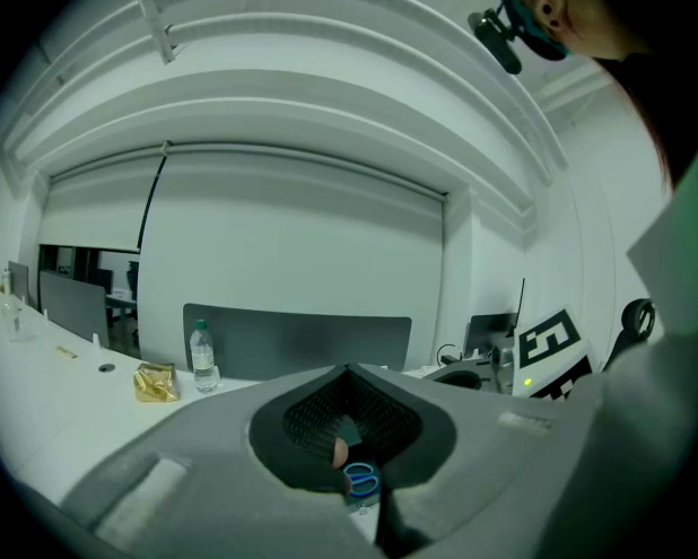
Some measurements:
Q: Find the real distance, not the image one, between pixel (x=445, y=348) and pixel (x=267, y=313). No need to be exact.
A: 995 millimetres
Q: Less than 2100 millimetres between the lens and pixel (x=454, y=221)?
A: yes
Q: If I drew a straight line from pixel (x=352, y=281) to pixel (x=354, y=274), how long would it be? No need to be exact.
A: 35 millimetres
